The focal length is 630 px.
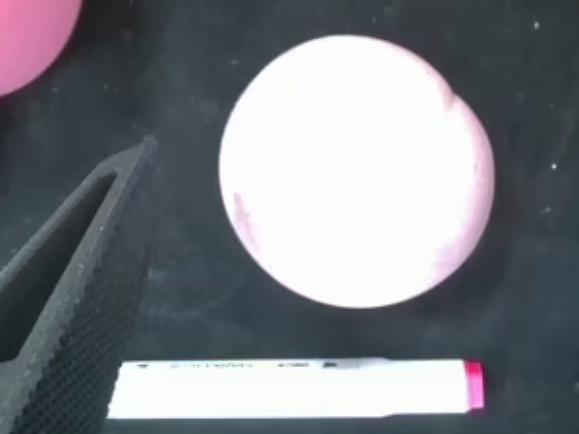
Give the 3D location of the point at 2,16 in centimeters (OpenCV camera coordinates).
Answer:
(-6.8, -4.8, 15.4)

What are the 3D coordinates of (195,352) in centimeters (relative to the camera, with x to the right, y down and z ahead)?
(-3.0, 4.4, 20.8)

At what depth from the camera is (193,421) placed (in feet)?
0.705

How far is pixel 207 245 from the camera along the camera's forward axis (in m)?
0.198

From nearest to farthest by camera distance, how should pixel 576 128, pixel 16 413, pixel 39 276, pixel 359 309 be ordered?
pixel 16 413 → pixel 39 276 → pixel 576 128 → pixel 359 309

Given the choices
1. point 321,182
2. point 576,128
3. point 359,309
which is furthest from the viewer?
point 359,309

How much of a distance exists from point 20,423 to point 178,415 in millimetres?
132

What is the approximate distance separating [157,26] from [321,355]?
11.1cm

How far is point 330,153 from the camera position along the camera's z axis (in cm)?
14.1

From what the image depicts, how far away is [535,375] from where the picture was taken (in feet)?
0.606

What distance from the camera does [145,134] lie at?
193 millimetres

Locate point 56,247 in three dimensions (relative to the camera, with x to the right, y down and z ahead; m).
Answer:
(-0.036, 0.005, 0.101)

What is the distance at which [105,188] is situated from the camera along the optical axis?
4.43 inches

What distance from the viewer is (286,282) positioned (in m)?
0.154

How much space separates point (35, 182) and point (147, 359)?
0.221ft

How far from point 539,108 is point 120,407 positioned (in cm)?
15.7

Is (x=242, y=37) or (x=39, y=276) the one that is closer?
(x=39, y=276)

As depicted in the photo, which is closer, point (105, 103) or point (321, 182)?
point (321, 182)

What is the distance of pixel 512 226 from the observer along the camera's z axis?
0.575 ft

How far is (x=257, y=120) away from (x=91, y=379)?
0.070 meters

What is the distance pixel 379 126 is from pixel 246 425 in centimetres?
12.0

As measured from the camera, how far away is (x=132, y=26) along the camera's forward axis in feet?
0.611

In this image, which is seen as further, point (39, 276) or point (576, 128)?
point (576, 128)
